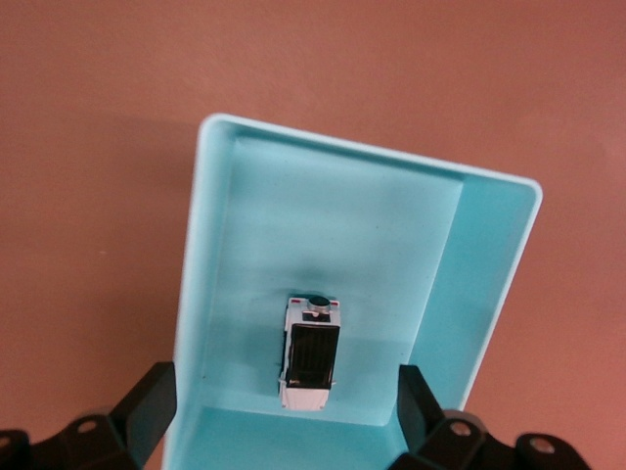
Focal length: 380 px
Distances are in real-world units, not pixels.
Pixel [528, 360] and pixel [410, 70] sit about 344 mm from each other.
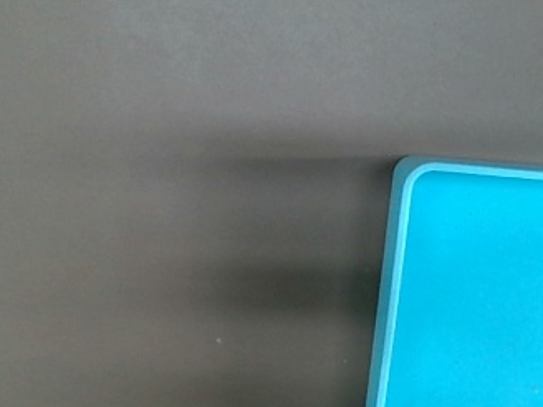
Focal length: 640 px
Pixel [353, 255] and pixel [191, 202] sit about 113 mm from each other.
